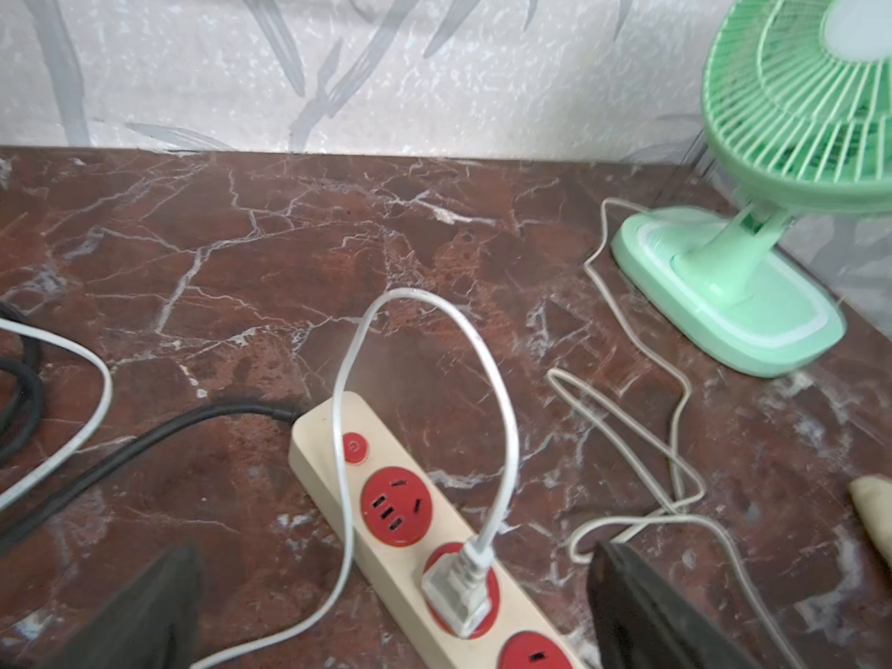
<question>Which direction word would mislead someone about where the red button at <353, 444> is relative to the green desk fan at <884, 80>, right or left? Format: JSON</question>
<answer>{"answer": "right"}</answer>
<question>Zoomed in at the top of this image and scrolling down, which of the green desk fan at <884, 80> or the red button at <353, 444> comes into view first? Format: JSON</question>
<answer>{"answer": "the green desk fan"}</answer>
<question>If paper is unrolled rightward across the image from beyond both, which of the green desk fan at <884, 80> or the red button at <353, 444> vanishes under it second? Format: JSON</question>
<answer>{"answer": "the green desk fan"}</answer>
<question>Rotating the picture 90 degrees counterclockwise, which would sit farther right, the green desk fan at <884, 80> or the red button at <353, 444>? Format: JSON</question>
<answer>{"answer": "the red button"}</answer>
